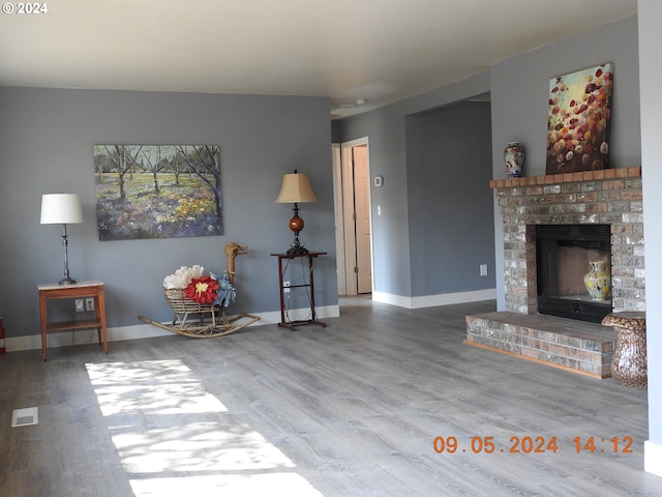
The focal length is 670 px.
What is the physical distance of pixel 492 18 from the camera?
4.44m

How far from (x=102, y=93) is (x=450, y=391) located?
4.23m

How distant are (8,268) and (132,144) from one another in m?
1.56

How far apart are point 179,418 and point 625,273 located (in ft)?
9.93

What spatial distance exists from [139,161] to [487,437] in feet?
14.4

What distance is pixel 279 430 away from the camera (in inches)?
136

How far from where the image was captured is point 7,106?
19.3 ft

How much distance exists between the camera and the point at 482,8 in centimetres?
421

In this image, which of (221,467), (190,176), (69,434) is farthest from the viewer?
(190,176)

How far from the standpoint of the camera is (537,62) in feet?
17.7

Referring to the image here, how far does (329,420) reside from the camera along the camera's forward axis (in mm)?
3582

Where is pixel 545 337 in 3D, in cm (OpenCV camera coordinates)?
(148, 61, 465)

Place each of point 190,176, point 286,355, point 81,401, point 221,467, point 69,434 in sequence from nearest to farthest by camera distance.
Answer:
point 221,467 < point 69,434 < point 81,401 < point 286,355 < point 190,176

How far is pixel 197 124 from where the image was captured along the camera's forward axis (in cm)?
658

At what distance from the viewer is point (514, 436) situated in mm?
3201

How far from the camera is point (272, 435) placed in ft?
11.1

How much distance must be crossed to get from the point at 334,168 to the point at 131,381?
4917mm

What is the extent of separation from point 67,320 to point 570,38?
483cm

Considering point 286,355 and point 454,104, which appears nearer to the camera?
point 286,355

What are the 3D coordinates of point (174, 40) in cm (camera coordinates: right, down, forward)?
(-108, -142, 462)

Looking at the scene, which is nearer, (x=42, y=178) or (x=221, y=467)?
(x=221, y=467)

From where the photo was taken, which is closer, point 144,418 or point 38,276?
point 144,418

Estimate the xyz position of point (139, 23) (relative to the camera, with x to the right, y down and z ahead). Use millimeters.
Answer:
(-1191, -1396, 4176)
